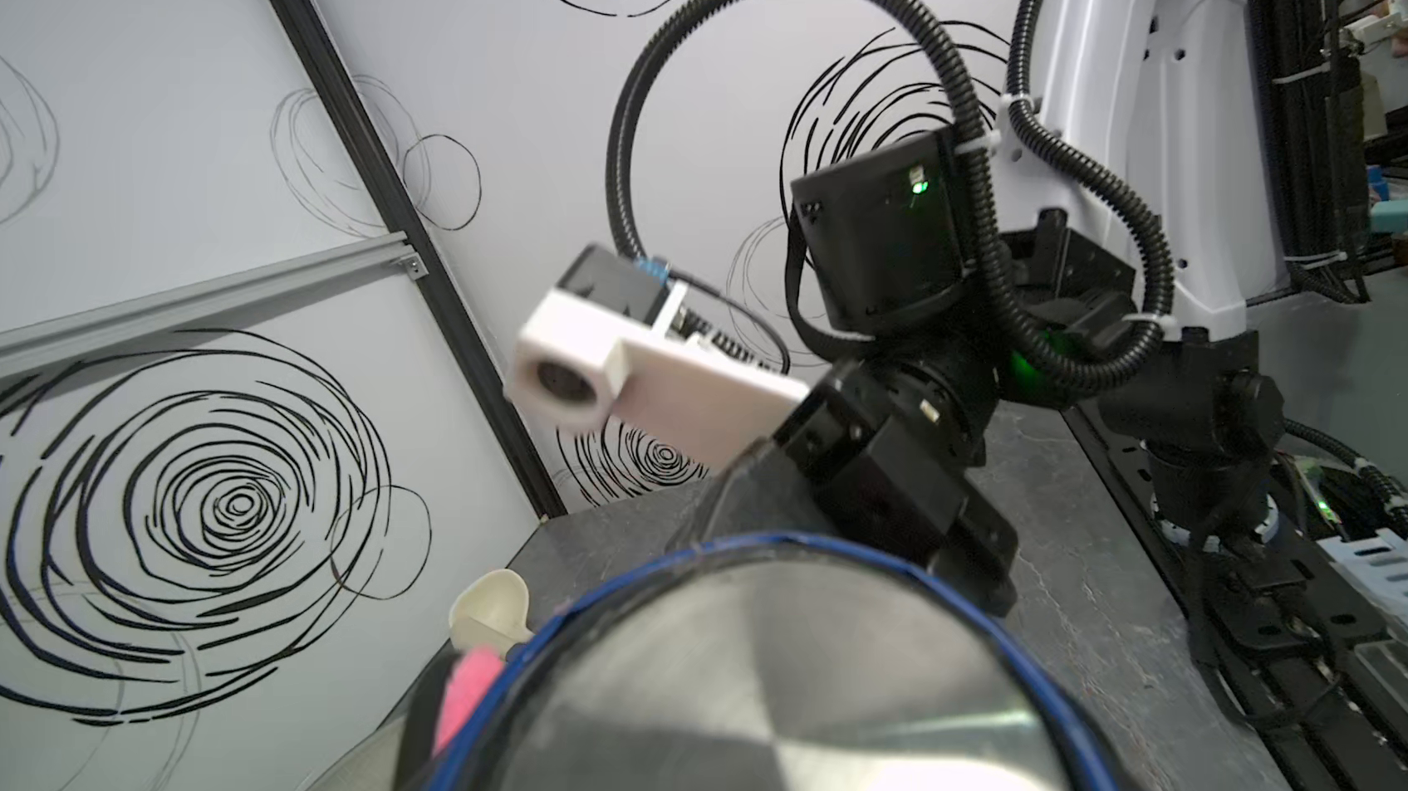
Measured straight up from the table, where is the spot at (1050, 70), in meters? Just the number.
0.323

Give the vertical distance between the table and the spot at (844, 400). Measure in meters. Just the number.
0.276

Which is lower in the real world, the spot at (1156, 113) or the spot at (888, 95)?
spot at (1156, 113)

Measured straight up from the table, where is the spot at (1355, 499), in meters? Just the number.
0.000

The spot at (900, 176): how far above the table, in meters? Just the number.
0.315

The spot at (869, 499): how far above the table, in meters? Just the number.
0.255

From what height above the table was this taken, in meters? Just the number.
0.338

